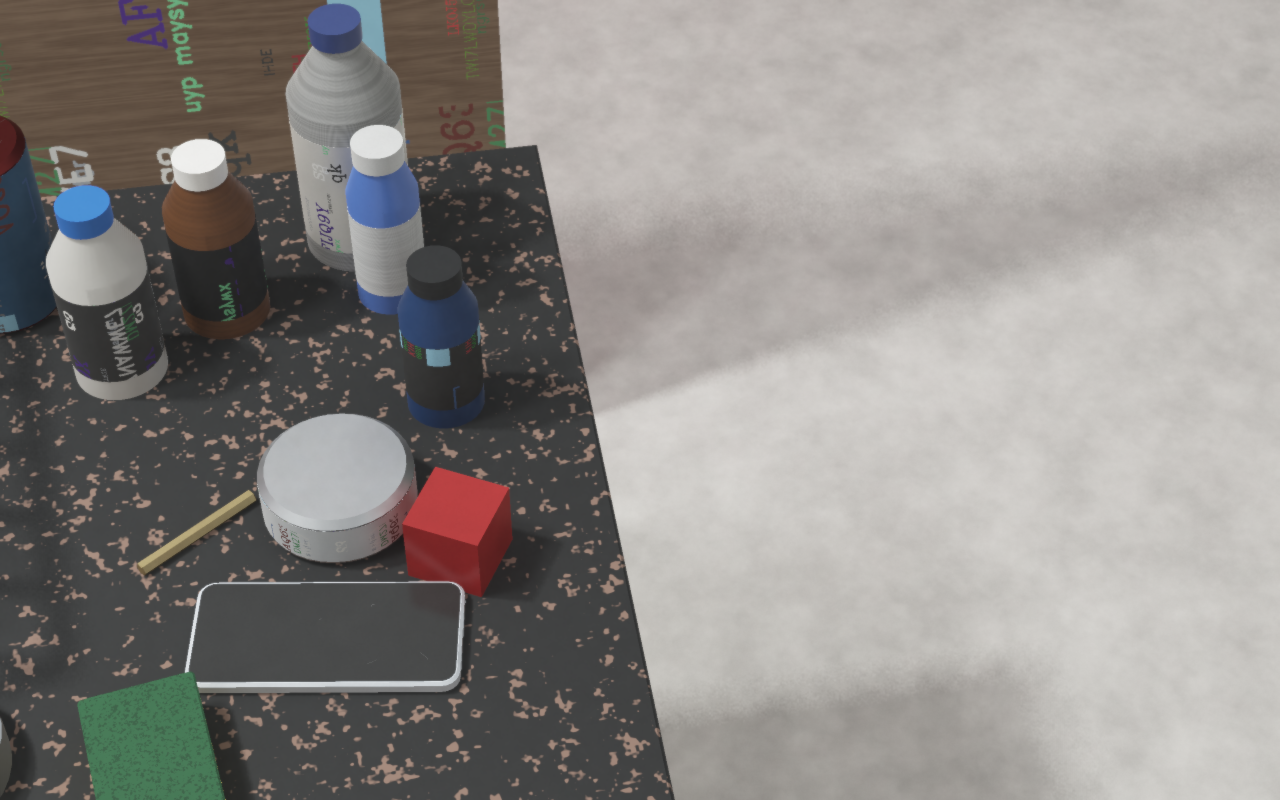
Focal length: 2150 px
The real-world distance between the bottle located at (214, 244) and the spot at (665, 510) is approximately 89 cm.
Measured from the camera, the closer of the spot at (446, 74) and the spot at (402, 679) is the spot at (402, 679).
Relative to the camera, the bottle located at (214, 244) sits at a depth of 123 cm.
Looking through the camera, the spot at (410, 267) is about 117 cm away.
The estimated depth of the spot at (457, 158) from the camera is 139 cm.
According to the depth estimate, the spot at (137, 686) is 107 cm from the camera.
